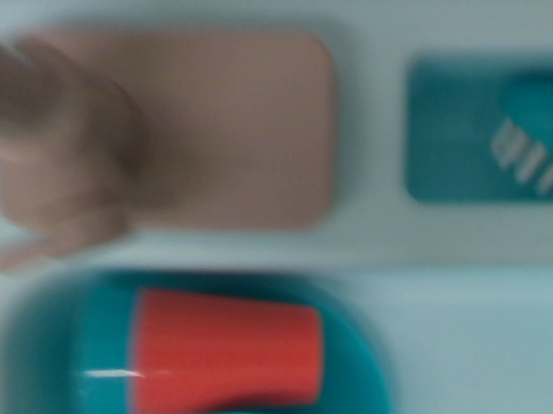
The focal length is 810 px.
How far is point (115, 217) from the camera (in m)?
0.169
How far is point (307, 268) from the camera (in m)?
0.224
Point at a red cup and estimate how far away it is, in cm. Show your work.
Position in the image: (208, 353)
Endpoints: (132, 354), (322, 357)
Span in pixels = √((322 − 132)² + (357 − 354)²) = 190 px
True span ≈ 5.5 cm
Depth = focal length × true span ÷ span in pixels = 810 × 5.5 ÷ 190 = 23.4 cm
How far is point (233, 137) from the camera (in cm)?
19.7
